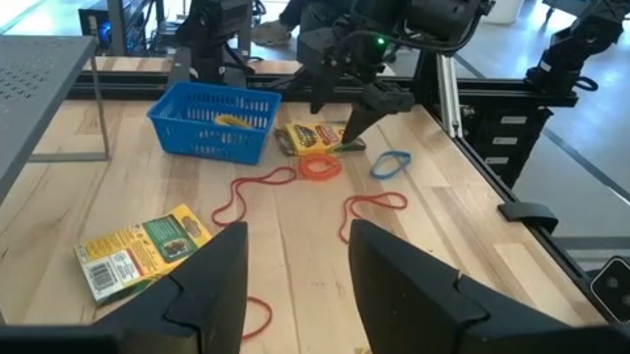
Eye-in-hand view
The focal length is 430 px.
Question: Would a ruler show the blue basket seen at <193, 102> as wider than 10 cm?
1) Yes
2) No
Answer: 1

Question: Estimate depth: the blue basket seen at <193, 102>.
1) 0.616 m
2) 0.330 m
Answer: 1

